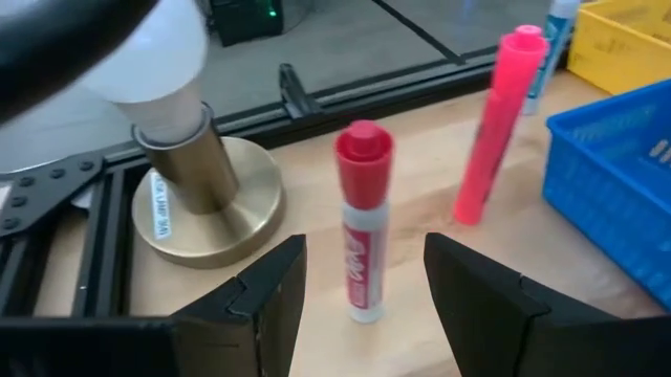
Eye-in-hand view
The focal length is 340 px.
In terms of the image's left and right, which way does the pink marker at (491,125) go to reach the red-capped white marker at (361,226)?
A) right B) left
B
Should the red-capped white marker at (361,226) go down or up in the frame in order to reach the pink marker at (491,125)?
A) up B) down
A
